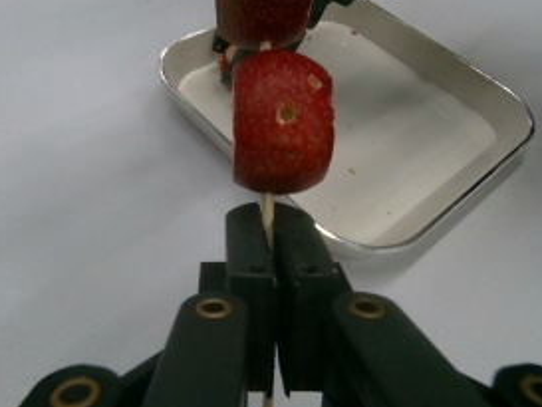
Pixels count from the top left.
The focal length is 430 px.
Q: Which object has the greater depth, the point at x=173, y=52 or the thin wooden skewer seen at x=267, y=215?
A: the point at x=173, y=52
Q: Give an estimate of the distance between the point at x=463, y=286 and the thin wooden skewer seen at x=267, y=215.
A: 12.2 centimetres
Q: How long would a straight line from the point at x=443, y=38 to the point at x=271, y=68 be?
A: 25.7 centimetres
Q: Give me the range from the camera to the point at x=509, y=229.
A: 21.0 centimetres
Q: Of the point at x=241, y=245 and the point at x=130, y=30, which sits deeper in the scene?
A: the point at x=130, y=30
